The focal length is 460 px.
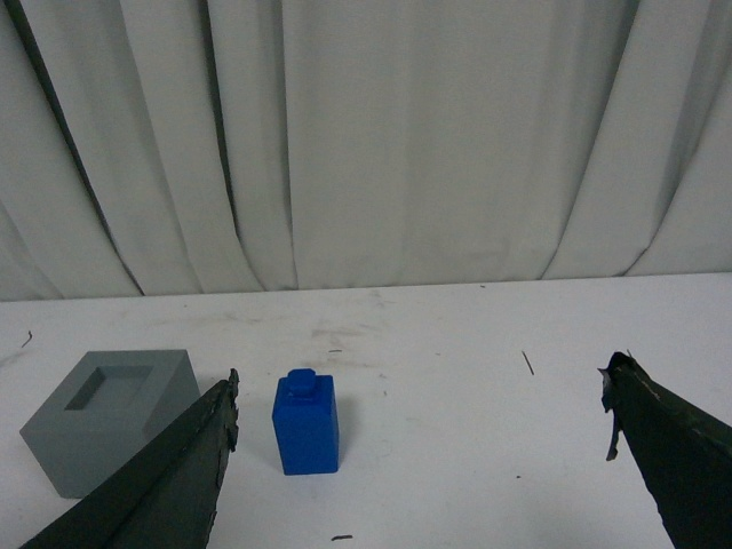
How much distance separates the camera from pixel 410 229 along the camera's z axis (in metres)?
0.575

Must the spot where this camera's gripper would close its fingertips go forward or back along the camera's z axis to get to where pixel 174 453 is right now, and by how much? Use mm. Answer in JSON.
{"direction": "back", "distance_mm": 25}

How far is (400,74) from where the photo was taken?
0.460 meters

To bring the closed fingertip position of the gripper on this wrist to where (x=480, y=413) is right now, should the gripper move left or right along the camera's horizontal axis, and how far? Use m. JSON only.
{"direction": "right", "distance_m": 0.102}

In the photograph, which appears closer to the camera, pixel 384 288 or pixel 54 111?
pixel 54 111

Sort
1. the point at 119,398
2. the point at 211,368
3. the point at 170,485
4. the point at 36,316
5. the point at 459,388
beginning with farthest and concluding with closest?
the point at 36,316 > the point at 211,368 > the point at 459,388 > the point at 119,398 > the point at 170,485

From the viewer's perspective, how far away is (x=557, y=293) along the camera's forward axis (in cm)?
61.9

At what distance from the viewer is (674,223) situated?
0.579 m

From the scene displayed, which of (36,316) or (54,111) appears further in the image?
(36,316)

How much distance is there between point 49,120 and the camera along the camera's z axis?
484mm

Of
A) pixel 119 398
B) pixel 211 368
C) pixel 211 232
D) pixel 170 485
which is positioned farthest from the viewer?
pixel 211 232

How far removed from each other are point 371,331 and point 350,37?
0.321 m

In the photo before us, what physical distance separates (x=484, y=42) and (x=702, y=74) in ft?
0.799

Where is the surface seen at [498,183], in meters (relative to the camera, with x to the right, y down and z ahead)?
(0.155, -0.114, 0.537)

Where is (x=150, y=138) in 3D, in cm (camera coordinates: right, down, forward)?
(-23.5, -15.4, 49.2)

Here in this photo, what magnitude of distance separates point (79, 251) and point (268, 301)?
24.6 cm

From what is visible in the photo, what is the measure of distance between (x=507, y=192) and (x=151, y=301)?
0.494 meters

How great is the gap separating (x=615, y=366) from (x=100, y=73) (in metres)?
0.527

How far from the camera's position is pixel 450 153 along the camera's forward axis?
1.681 ft

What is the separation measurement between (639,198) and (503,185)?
173mm

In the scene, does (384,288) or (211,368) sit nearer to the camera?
(211,368)

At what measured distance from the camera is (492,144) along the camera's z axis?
50.8cm

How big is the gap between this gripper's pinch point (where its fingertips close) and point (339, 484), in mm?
312

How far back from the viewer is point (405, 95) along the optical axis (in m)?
0.472

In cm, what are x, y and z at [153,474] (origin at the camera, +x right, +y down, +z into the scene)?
(-3.4, 3.1, 7.1)

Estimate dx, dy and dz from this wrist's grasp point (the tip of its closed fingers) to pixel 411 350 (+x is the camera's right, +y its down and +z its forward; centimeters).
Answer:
(4.3, 5.9, 42.3)

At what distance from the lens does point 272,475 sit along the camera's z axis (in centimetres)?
38.3
